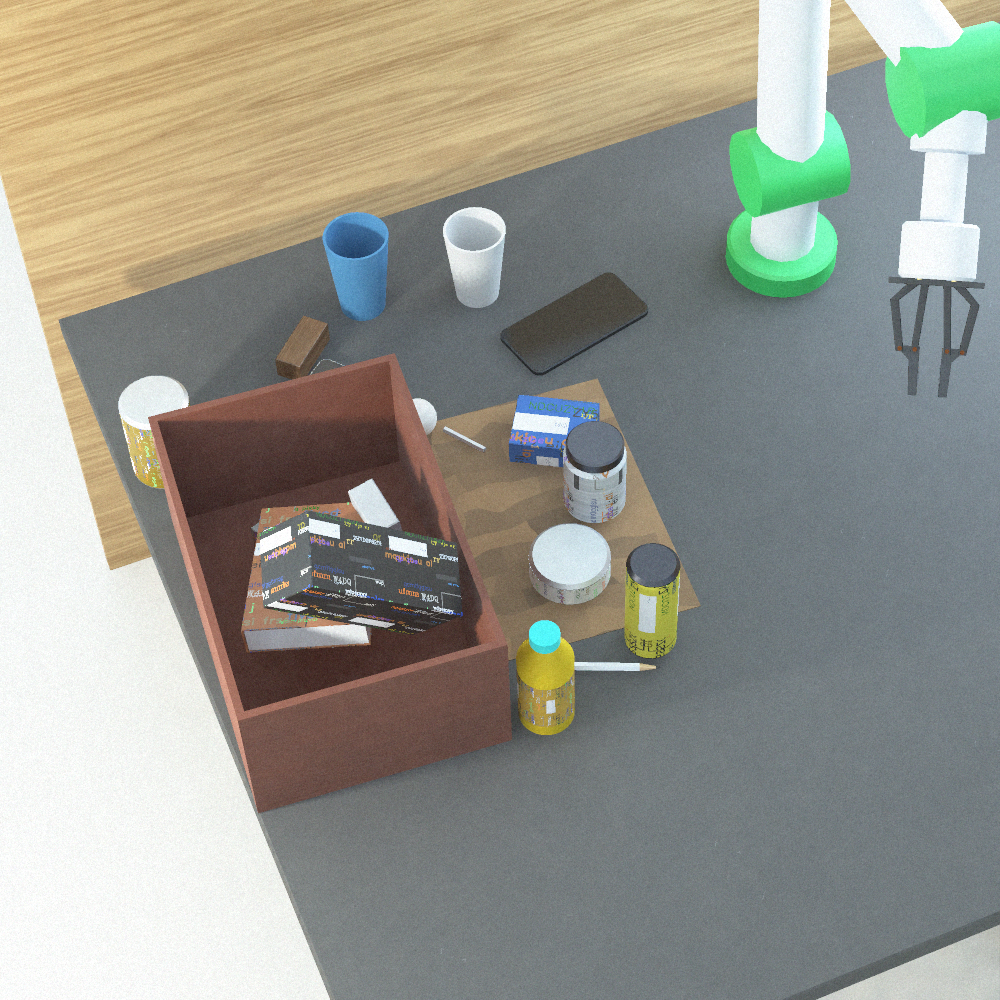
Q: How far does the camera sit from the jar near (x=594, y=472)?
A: 2.42 meters from the camera.
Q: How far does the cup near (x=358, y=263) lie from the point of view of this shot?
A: Looks like 2.59 meters.
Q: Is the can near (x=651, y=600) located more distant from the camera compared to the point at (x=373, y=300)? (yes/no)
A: no
